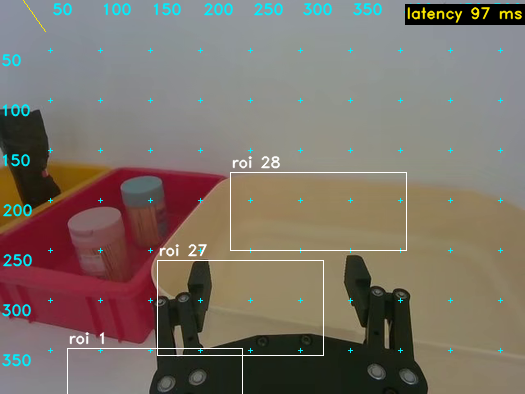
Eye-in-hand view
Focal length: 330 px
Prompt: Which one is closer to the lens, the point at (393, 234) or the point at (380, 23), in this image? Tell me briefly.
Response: the point at (380, 23)

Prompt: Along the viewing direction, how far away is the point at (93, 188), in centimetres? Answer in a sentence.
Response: The depth is 43.2 centimetres.

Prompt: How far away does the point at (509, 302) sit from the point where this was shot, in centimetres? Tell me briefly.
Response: Around 33.0 centimetres.

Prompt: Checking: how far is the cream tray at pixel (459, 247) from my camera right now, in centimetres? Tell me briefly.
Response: Somewhere near 41.2 centimetres.

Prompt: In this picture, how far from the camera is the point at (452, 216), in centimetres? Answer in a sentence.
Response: I'd estimate 40.8 centimetres.

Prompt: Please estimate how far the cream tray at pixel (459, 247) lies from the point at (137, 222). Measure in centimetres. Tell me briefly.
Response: About 40.9 centimetres.

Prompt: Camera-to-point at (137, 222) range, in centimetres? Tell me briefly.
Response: Around 39.9 centimetres.

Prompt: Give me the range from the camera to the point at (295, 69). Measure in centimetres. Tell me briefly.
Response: 39.9 centimetres, roughly.

